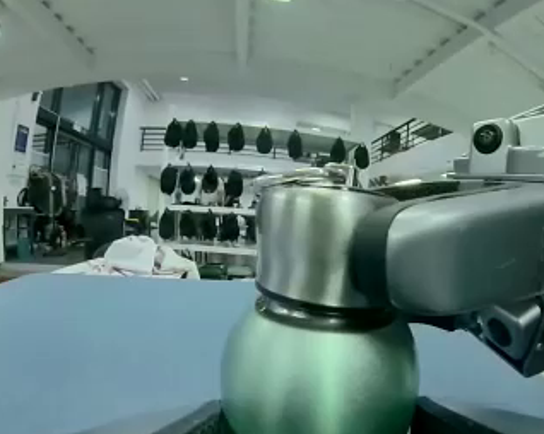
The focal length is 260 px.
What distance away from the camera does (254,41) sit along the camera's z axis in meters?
2.77

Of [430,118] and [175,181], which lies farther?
[430,118]

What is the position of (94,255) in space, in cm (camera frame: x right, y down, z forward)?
(-161.0, 27.8, 215.7)

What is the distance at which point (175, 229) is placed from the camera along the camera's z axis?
2.44m

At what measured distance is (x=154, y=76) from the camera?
315.2cm

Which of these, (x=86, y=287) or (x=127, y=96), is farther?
(x=127, y=96)

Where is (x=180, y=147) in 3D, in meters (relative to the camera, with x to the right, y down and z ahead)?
(-0.880, -0.681, 2.522)

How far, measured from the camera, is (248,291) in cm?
45.4

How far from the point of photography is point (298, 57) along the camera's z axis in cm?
297.3

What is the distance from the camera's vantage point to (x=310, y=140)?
2.63 metres

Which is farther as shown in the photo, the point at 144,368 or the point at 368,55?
the point at 368,55

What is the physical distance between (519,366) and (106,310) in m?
0.45

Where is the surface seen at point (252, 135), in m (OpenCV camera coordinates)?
(-0.202, -0.808, 2.618)

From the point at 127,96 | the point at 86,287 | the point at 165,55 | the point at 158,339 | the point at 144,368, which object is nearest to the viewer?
the point at 144,368

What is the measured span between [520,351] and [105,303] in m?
0.48

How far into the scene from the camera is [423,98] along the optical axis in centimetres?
321.3

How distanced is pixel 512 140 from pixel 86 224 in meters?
3.20

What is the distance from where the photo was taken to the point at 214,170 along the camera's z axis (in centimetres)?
249.1

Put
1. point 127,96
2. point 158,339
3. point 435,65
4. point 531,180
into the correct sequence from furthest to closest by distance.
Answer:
point 127,96, point 435,65, point 158,339, point 531,180

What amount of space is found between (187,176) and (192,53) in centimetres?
177.5

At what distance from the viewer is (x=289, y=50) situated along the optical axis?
2859mm

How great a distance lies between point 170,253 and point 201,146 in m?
1.62

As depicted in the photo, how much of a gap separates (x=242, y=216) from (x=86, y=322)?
2.27 meters
